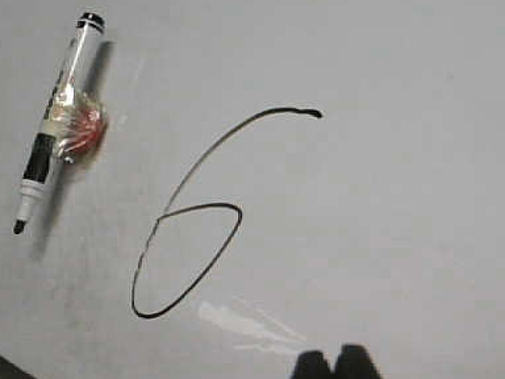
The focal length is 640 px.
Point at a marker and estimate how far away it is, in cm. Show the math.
Location: (74, 75)
Endpoints: (17, 233), (96, 15)
Apparent span = sqrt((96 - 17)**2 + (233 - 15)**2) = 232 px
Physical span ~ 14.0 cm
Distance from the camera = focal length * physical span / apparent span = 640 * 14.0 / 232 = 38.6 cm
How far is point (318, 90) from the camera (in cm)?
32.2
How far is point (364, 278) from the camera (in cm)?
27.7
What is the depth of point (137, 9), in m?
0.418
